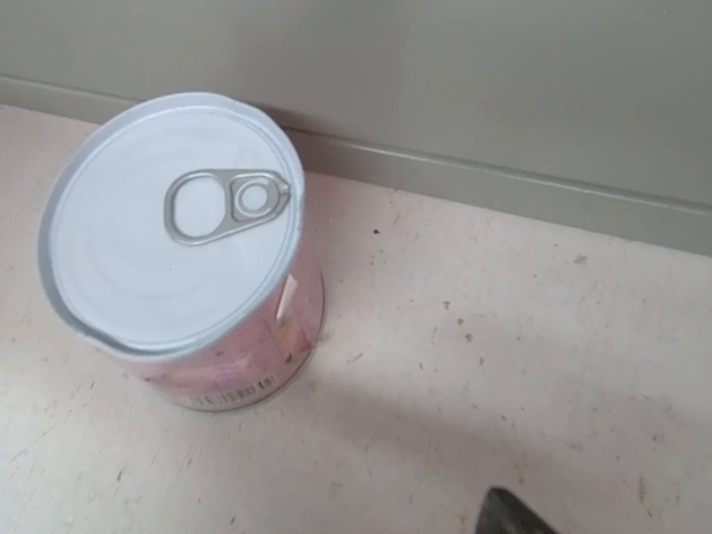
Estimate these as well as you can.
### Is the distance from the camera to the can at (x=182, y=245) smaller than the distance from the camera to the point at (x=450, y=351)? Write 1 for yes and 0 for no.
1

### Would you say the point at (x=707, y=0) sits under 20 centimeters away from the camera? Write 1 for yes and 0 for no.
1

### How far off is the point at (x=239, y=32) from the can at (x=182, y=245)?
68 millimeters

